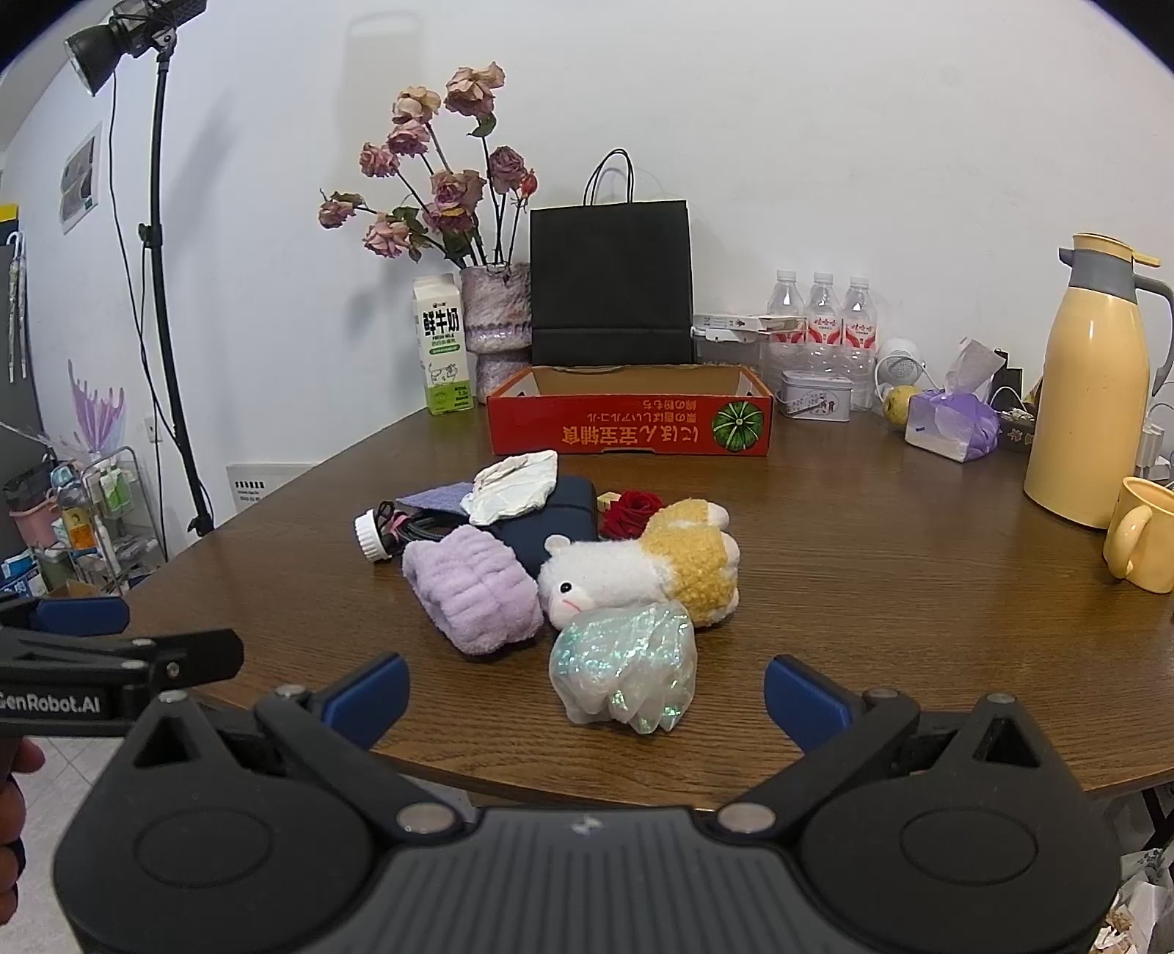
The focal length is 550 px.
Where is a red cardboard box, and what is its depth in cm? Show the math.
Position in the image: (666, 409)
Edges: (488, 409), (771, 410)
Size in pixels = sqrt((771 - 488)^2 + (410 - 409)^2) = 283 px
Real size: about 32.1 cm
Distance = focal length * real size / size in pixels = 550 * 32.1 / 283 = 62.4 cm
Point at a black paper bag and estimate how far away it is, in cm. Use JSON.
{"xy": [609, 269], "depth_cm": 75.9}
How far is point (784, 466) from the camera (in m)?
0.57
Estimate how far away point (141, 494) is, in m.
1.41
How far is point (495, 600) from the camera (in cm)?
28.7
